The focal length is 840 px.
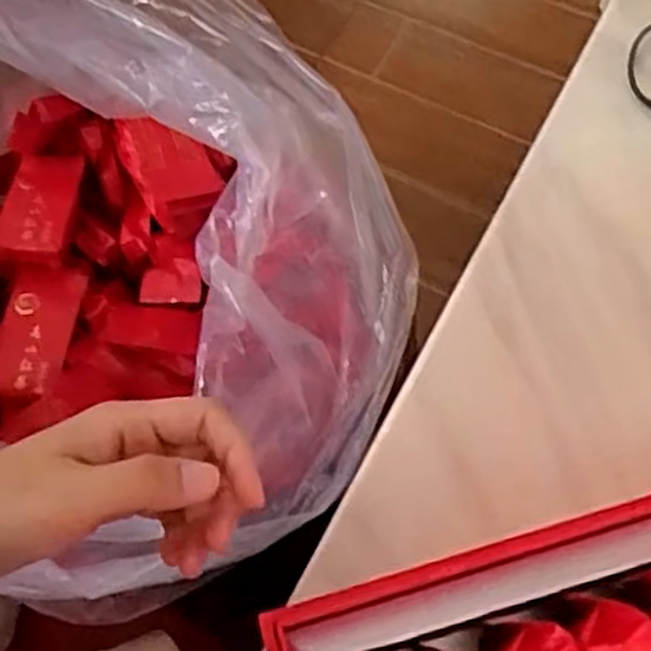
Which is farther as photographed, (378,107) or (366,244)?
(378,107)

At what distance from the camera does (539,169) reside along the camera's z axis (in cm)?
43.9

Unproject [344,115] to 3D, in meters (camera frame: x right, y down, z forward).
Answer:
(0.010, -0.113, 0.448)

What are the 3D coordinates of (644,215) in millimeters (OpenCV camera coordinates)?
(156, -55, 429)

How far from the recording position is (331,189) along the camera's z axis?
45.0 centimetres

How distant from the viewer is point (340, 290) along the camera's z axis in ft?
1.566

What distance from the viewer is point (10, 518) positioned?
0.296 metres

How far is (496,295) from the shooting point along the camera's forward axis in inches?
16.19

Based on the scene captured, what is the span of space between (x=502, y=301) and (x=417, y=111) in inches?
35.02

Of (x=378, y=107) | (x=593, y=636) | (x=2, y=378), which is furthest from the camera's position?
(x=378, y=107)

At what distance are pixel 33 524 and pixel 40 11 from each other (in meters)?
0.283

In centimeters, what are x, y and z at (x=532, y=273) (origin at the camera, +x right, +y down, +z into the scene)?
(9.7, -2.6, 41.1)

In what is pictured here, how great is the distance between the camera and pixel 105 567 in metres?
0.432

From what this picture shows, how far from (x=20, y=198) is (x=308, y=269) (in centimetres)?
29.5

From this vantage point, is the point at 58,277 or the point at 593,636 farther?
the point at 58,277

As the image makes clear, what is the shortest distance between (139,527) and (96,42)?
0.261 metres

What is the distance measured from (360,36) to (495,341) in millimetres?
1100

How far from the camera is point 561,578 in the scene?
322 mm

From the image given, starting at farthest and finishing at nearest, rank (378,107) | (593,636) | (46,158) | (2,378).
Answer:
1. (378,107)
2. (46,158)
3. (2,378)
4. (593,636)

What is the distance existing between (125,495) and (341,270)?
0.208 m

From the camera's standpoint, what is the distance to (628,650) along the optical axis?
308mm

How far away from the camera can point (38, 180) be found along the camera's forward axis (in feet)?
2.156

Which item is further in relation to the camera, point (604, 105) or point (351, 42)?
point (351, 42)
